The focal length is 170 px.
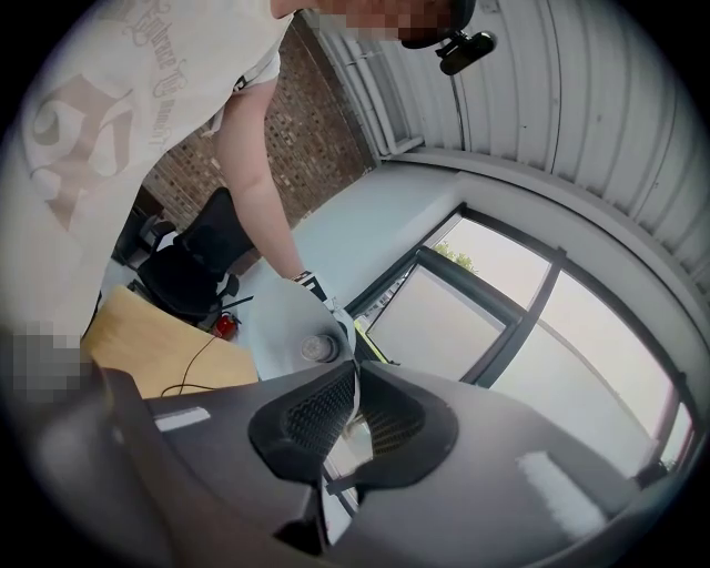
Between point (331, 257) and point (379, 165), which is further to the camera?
point (379, 165)

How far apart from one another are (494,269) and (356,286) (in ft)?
3.375

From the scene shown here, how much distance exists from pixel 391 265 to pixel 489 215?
997 millimetres

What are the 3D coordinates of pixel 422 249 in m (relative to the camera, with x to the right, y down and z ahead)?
(0.497, -0.244, 1.241)

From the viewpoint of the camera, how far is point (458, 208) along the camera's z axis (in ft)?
4.279

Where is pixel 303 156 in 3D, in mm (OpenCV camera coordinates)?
(-546, -1237, 1410)

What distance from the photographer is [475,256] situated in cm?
114.4

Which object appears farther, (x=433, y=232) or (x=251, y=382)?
(x=433, y=232)

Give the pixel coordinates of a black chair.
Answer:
(189, 266)

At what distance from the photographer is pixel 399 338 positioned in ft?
3.758

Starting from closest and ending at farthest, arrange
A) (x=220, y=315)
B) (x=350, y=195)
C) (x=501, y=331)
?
(x=501, y=331) → (x=220, y=315) → (x=350, y=195)

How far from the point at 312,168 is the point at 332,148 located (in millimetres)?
309

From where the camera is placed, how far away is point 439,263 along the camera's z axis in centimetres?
111.6

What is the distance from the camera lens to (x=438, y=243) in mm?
1348

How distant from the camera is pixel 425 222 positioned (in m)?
1.191

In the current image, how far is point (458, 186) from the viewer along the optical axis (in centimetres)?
116.8

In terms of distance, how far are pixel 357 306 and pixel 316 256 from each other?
0.515 meters

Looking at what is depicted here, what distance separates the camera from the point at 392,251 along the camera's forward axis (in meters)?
1.170
